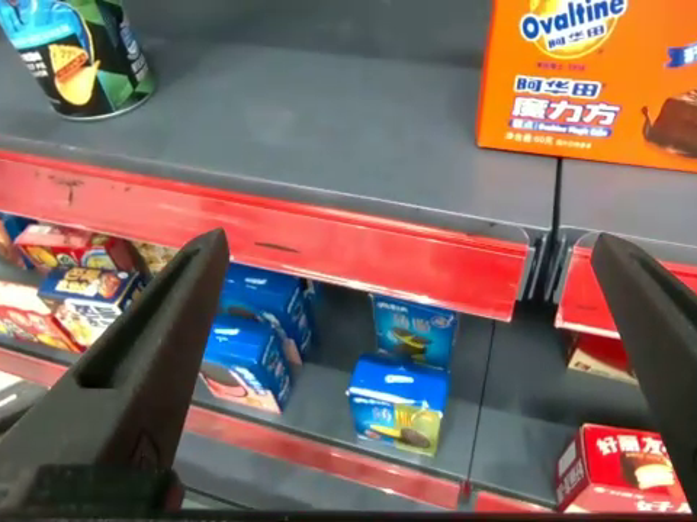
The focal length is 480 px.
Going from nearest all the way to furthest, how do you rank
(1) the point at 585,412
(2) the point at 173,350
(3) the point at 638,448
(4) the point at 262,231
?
(2) the point at 173,350, (4) the point at 262,231, (3) the point at 638,448, (1) the point at 585,412

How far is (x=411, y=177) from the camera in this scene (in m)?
0.25

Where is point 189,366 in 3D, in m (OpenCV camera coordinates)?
(-0.033, 0.022, 0.100)

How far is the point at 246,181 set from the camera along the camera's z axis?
0.26m

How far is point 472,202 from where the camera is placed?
0.763 ft

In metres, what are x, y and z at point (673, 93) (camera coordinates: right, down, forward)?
(0.147, -0.076, 0.203)

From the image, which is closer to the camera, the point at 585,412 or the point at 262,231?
the point at 262,231

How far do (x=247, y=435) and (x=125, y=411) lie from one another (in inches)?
23.82

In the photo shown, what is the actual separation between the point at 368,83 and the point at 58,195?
0.20 metres

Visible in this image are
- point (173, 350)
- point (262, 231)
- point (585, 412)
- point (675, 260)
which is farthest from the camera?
point (585, 412)

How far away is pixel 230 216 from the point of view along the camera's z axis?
10.33 inches

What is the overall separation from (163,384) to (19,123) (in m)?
0.31

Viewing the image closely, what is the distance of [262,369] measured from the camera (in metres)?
0.54

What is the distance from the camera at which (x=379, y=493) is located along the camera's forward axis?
65.1cm

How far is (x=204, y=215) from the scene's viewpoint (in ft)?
0.88

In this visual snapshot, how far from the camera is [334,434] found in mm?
590

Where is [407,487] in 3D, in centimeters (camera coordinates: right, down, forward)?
(7.4, 28.5, 59.0)

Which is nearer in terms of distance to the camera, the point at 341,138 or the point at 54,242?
the point at 341,138

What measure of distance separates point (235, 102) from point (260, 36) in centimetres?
9.2

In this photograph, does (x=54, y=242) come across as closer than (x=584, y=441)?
No

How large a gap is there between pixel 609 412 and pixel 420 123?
0.48 m

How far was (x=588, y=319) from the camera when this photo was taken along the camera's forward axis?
21.9 centimetres

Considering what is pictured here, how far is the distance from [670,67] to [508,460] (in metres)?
0.48
